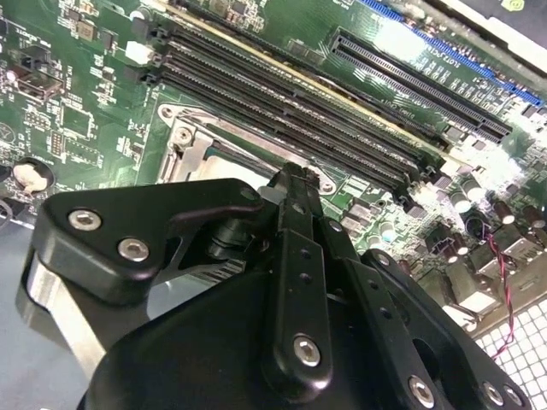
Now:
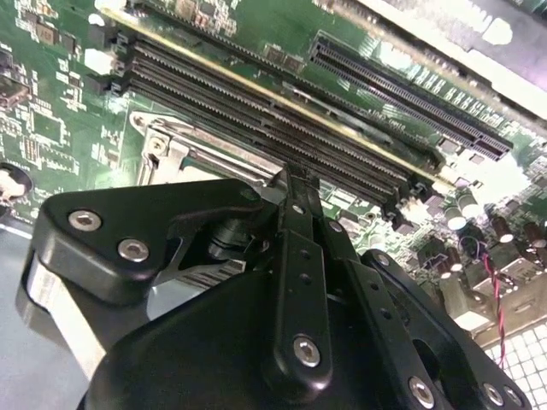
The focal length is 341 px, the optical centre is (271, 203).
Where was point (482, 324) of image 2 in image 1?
[489, 304]
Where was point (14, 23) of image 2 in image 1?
[56, 21]
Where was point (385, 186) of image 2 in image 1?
[396, 172]
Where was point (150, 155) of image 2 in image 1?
[175, 146]
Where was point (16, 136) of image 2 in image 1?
[44, 130]
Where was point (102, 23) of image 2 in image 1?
[142, 18]
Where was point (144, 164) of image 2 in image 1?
[168, 155]
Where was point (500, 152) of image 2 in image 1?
[501, 135]
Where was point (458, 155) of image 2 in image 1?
[462, 141]
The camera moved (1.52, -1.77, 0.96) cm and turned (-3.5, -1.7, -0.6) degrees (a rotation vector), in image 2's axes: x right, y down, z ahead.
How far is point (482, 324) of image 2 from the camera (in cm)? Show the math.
Same point in image 1: (489, 304)
Lens distortion: small
With the camera's turn undone = (489, 304) rotated by (3.5, 1.7, 0.6) degrees = (499, 286)
Shift in y = 286 - 324 = -38 px
Pixels from centre = 286 - 203 = 83 px
Depth = (focal length * move down - pixels from centre * move ahead) / shift = (341 * (-1.77) - 83 * 0.96) / (-38) = (-603.57 - 79.68) / (-38) = -683.25 / (-38) = 18.0 cm
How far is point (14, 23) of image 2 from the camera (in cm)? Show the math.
Same point in image 1: (56, 21)
Lens distortion: small
With the camera's turn undone = (56, 21) rotated by (3.5, 1.7, 0.6) degrees = (65, -5)
Shift in x = 65 - 14 = 51 px
Pixels from centre = 65 - 271 = -206 px
Depth = (focal length * move right - pixels from centre * move ahead) / shift = (341 * 1.52 - (-206) * 0.96) / 51 = (518.32 - (-197.76)) / 51 = 716.08 / 51 = 14.0 cm
